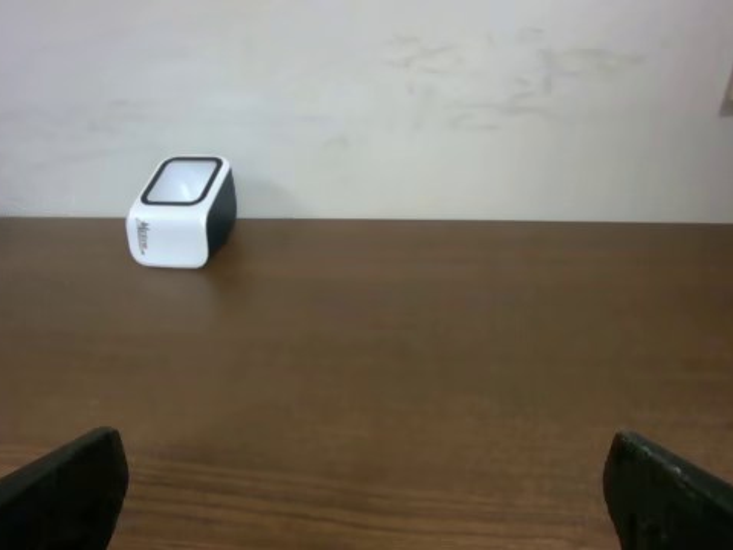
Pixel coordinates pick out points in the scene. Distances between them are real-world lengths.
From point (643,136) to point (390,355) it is 399 mm.
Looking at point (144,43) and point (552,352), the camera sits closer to point (552,352).
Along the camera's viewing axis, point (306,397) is 357 mm out.
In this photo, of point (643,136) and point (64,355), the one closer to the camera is point (64,355).
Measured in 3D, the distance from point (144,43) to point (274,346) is 395 mm.
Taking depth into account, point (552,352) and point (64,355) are 399 mm apart.
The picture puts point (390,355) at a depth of 396 mm.
